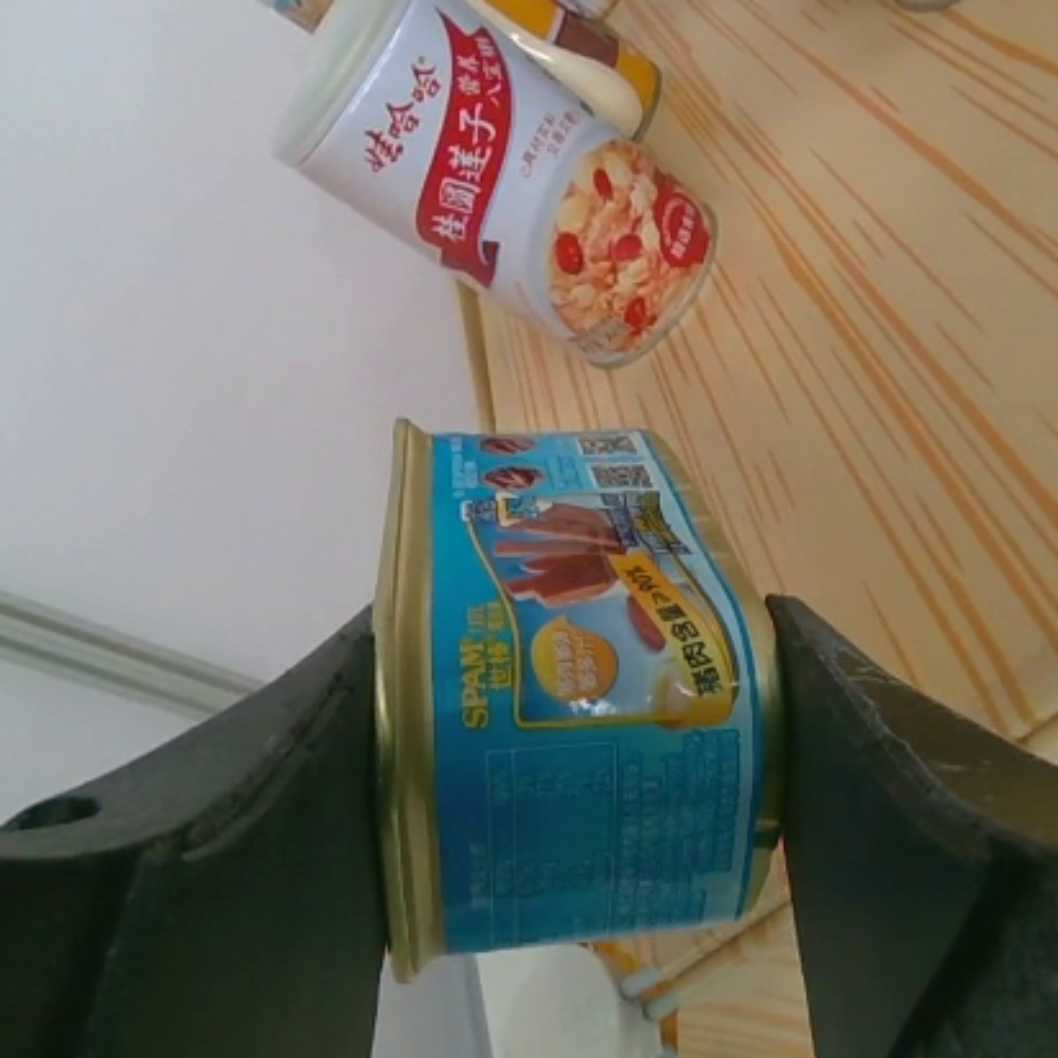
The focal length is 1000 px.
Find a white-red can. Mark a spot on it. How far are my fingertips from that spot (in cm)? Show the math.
Where the fingertips would meet: at (591, 617), depth ≈ 14.9 cm
White-red can: at (424, 119), depth ≈ 25.7 cm
Ahead = object depth - fingertip depth = 25.7 - 14.9 = 10.8 cm
Right of the fingertips ≈ -4.5 cm
Down from the fingertips ≈ -11.5 cm
Straight-line distance = √(ahead² + right² + down²) = √(10.8² + (-4.5)² + (-11.5)²) = 16.4 cm
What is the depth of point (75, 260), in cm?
57.6
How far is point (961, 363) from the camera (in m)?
0.206
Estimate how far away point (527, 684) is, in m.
0.119
